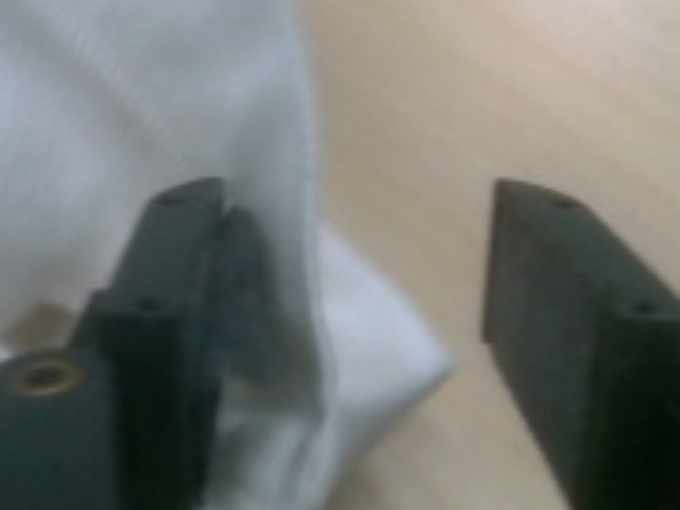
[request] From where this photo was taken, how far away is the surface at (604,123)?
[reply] 19.2 cm
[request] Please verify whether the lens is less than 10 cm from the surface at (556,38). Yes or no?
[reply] No
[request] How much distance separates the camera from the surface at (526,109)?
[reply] 18.9 cm
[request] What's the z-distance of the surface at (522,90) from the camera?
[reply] 19.1 cm
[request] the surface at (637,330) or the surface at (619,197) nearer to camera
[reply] The surface at (637,330)
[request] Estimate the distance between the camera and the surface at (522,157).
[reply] 18.4 cm
